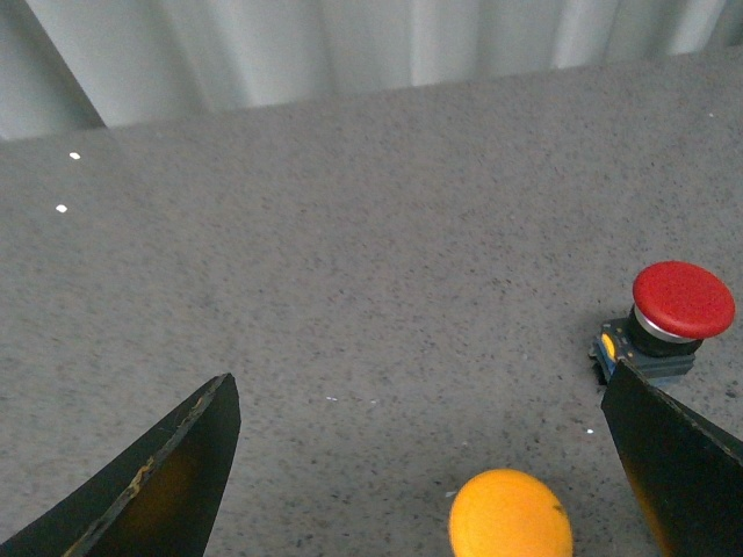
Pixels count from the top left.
can u tell if the red-capped button is left or right of gripper
right
Please estimate how far the red-capped button lies ahead of the gripper tips along its pointing axis.
8.9 centimeters
